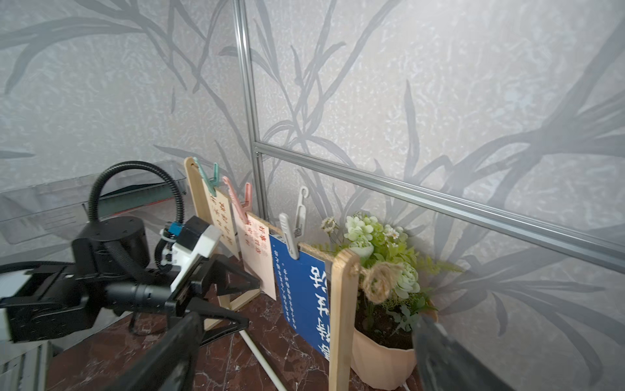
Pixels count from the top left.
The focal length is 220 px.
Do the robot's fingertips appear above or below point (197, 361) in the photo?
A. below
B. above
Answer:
B
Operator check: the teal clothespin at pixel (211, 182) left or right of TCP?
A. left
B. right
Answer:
A
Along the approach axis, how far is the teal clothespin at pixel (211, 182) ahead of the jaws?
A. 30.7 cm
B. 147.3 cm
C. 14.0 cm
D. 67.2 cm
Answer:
A
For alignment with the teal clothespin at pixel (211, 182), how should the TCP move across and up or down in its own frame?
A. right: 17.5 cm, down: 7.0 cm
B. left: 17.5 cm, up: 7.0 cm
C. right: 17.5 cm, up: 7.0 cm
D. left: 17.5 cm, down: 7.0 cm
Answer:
D
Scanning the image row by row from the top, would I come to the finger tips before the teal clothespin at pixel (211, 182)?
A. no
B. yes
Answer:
A
